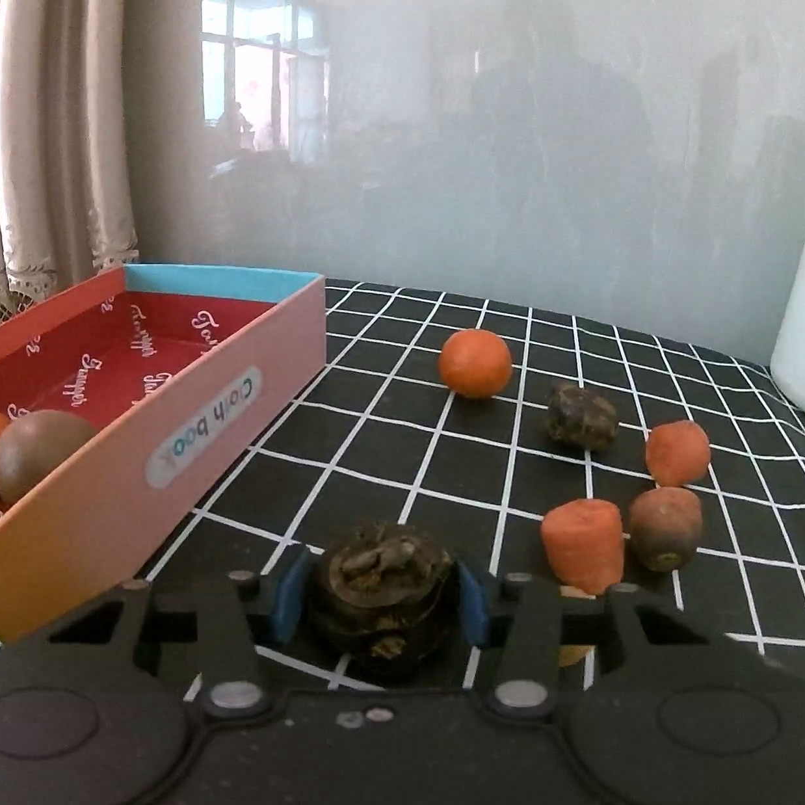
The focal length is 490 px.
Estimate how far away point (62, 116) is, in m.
0.374
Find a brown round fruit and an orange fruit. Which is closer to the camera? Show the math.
Brown round fruit: pixel (664, 515), depth ≈ 15.6 cm
Orange fruit: pixel (476, 356), depth ≈ 25.0 cm
Compare the depths: 15.6 < 25.0
Closer to the camera: brown round fruit
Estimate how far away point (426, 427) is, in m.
0.245
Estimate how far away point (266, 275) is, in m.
0.269
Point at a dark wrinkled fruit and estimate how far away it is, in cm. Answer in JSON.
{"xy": [580, 418], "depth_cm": 21.6}
